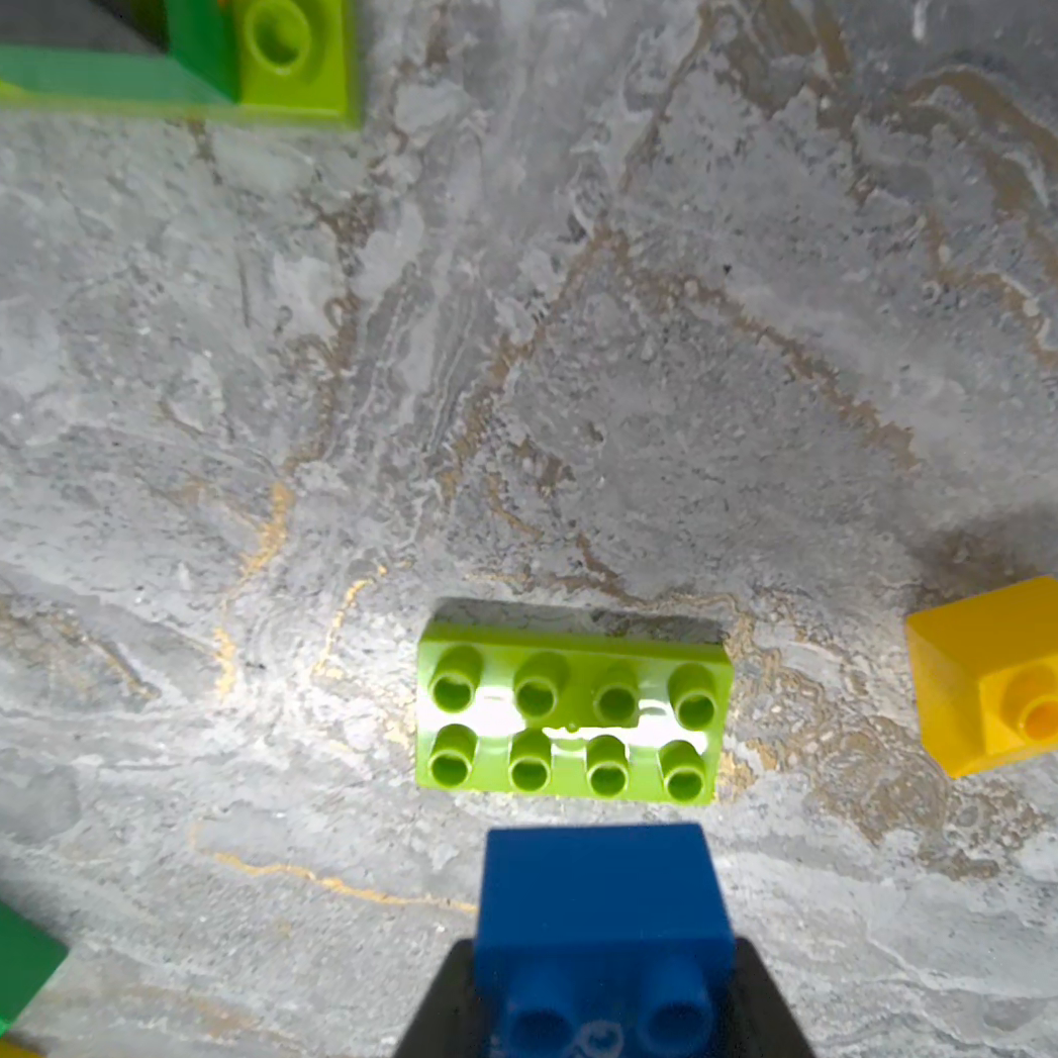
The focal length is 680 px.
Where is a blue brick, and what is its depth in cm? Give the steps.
Pixel: (600, 920)
Opposite edges: (479, 991), (724, 984)
Apparent size = √((724 - 479)² + (991 - 984)²) = 245 px
Physical size ≈ 3.0 cm
Distance = focal length × physical size / apparent size = 680 × 3.0 / 245 = 8.3 cm
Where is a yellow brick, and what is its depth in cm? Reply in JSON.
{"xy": [1032, 663], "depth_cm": 12.0}
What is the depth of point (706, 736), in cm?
14.1
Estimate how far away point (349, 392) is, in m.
0.13
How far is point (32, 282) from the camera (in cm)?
11.9
